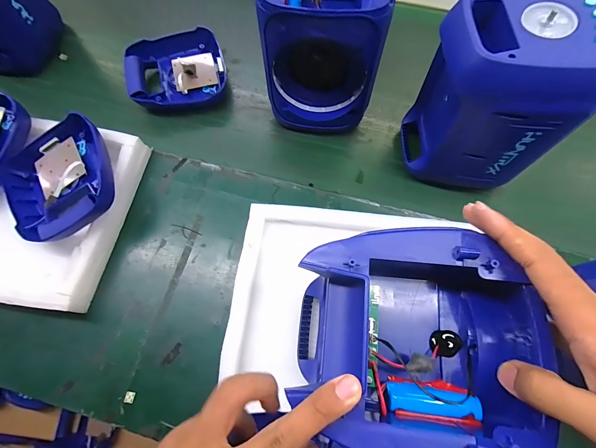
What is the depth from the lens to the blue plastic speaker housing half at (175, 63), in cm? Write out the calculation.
Opposite edges: (124, 68), (226, 68)
True span parallel to the image plane ≈ 19.9 cm
Apparent span = 226 - 124 = 102 px
Focal length ≈ 290 px
Distance from the camera = focal length * true span / apparent span = 290 * 19.9 / 102 = 56.6 cm
